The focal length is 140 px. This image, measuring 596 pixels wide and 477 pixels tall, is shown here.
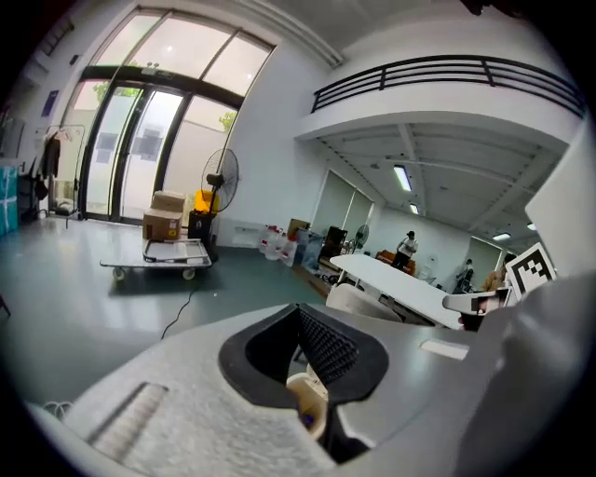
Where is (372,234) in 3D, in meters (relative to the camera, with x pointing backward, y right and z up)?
(-6.466, 3.784, 0.114)

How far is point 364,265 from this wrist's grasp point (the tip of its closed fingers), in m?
0.909

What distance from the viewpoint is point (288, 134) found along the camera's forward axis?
8.263 ft

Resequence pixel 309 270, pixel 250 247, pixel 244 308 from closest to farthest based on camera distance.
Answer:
1. pixel 244 308
2. pixel 250 247
3. pixel 309 270

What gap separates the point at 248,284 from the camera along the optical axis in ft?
5.145

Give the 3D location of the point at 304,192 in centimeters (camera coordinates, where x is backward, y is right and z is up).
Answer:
(-327.9, 20.2, 106.2)

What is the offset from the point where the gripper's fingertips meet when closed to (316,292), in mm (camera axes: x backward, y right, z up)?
(-1765, 265, -722)

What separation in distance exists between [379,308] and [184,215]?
9.719 feet

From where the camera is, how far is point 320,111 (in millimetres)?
2049

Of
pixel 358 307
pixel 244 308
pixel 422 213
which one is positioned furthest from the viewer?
pixel 422 213

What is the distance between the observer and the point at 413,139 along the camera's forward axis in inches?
60.27

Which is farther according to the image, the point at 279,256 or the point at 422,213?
the point at 422,213

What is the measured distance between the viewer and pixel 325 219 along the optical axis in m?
4.204

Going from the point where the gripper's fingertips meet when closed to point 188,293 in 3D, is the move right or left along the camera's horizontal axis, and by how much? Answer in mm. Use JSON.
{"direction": "left", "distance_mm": 1008}

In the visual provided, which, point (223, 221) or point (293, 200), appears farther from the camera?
point (293, 200)

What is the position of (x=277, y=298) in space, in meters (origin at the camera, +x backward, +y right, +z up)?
(-1.495, -0.219, -0.697)

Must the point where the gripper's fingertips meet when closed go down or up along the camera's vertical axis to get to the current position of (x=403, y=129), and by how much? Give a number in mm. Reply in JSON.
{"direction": "up", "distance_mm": 1463}

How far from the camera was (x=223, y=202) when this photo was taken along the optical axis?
2159mm

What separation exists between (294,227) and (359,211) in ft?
11.084

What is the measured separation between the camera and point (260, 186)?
2575 millimetres

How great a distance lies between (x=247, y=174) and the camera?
2353mm

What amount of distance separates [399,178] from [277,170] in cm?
262.6

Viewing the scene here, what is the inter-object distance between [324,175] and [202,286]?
350.7 cm

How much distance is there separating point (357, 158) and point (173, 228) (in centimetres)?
407.3

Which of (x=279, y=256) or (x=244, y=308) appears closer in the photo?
(x=244, y=308)

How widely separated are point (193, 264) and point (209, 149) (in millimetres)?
2088

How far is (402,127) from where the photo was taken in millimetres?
1276
